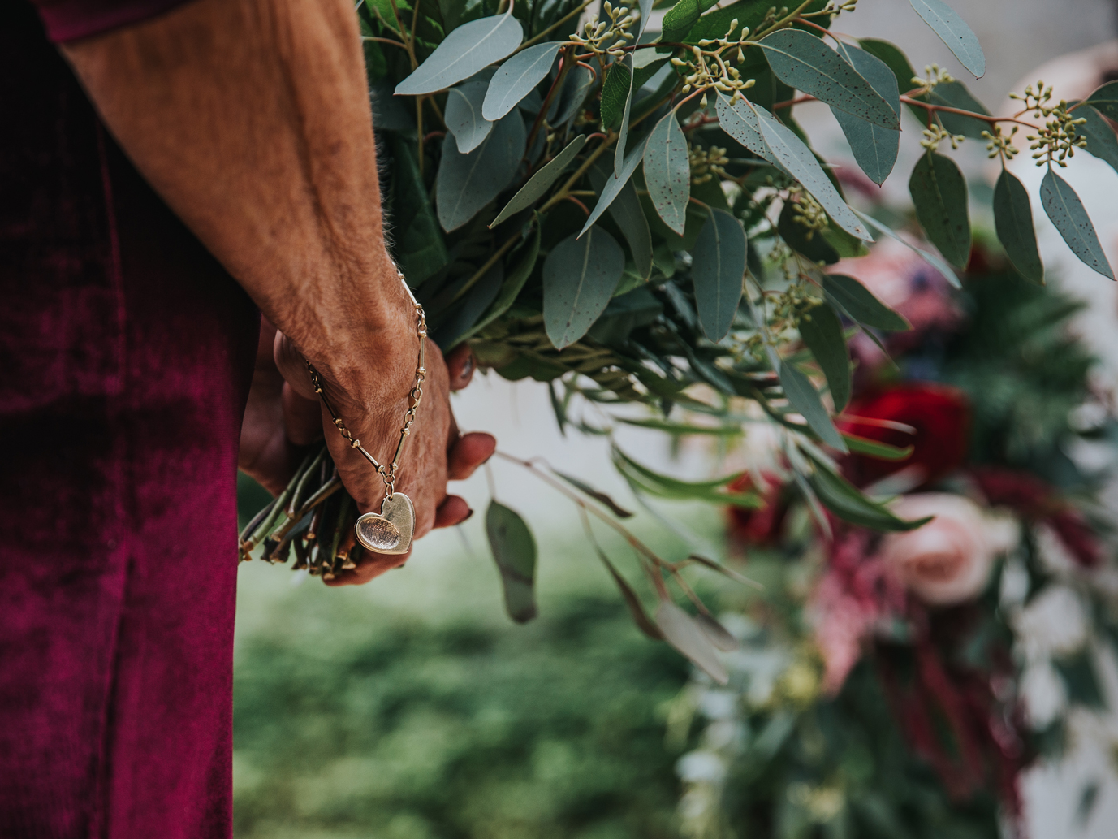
Q1. What's the distance from my viewpoint to the red rose at (x=923, y=434) (inches)? Leave out the unit.
A1. 27.7

Q2. How wide does the pink flower at (x=945, y=549) measure (inches)? Leave out the unit.
A2. 3.2

Q3. Please give distance of the pink flower at (x=945, y=549) from the red rose at (x=923, y=434). Use inches. Leave out the unit.
A3. 2.9

Q4. Before I do anything, I need to know how wide the red rose at (x=923, y=434) is. Use inches. Leave out the unit.
A4. 3.1

Q5. What's the depth of the pink flower at (x=945, y=549) in this frame (inches)? Leave out the unit.
A5. 26.7

